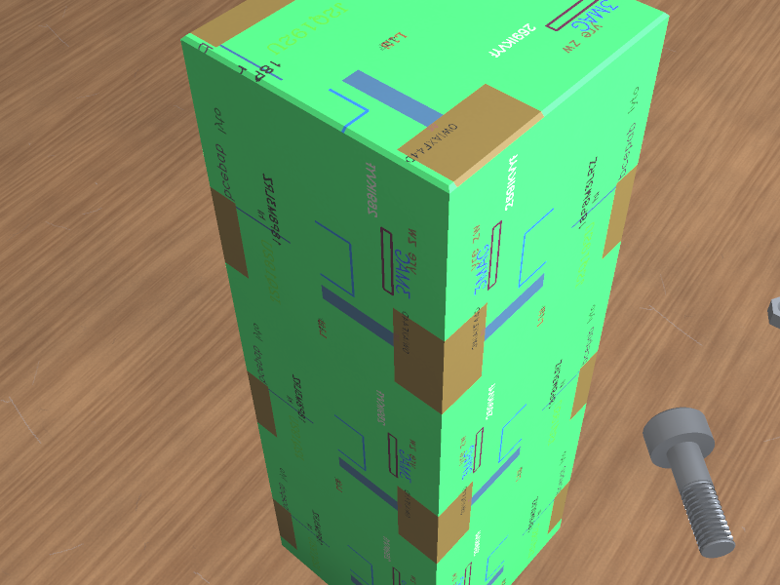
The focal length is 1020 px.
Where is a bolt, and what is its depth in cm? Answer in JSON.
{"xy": [684, 455], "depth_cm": 35.3}
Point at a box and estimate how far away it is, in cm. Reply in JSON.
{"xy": [421, 260], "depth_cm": 18.5}
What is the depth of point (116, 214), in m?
0.463
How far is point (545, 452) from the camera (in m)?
0.291
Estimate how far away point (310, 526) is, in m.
0.318
